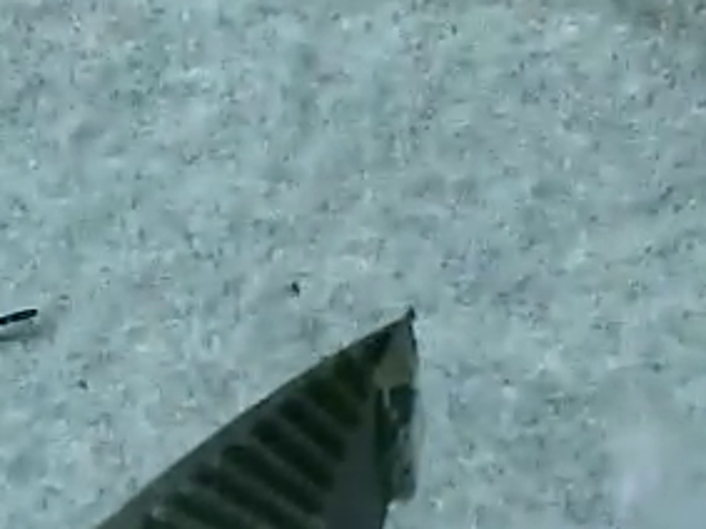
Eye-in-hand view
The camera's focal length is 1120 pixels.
Operator: How far off is point x=612, y=135 from whoever took this picture (inches)?
Robot: 7.4 inches
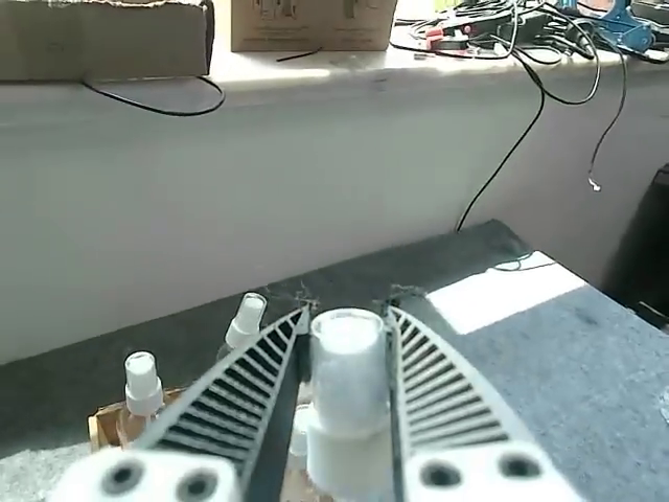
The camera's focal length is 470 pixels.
Operator: How far off is the pale wall at x=315, y=177 from whoever took this picture (inches)?
Robot: 21.0 inches
